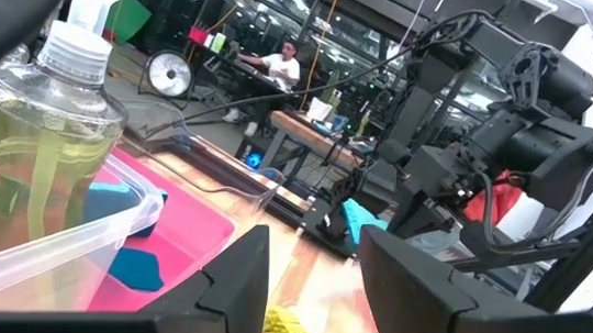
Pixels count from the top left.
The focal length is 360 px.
Measured from the camera, the spot at pixel column 515, row 15 is 4.07m away.
Taking the spot at pixel column 14, row 219 as the reference, the spot at pixel column 168, row 68 is farther away by 3.84m.
The straight-line distance between the spot at pixel column 333, row 62 and the spot at pixel column 515, row 15 is 2.06m.
The spot at pixel column 284, row 136 has a depth from the camera of 1.93m.
The z-distance from the camera to the spot at pixel column 353, row 213 is 0.46m.
Measured from the camera, the spot at pixel column 333, row 62 is 4.43m away.
The distance between the lens and the spot at pixel column 287, row 133 is 1.91m.
The vector from the spot at pixel column 353, row 213 to the spot at pixel column 284, row 136 has a length of 1.50m.
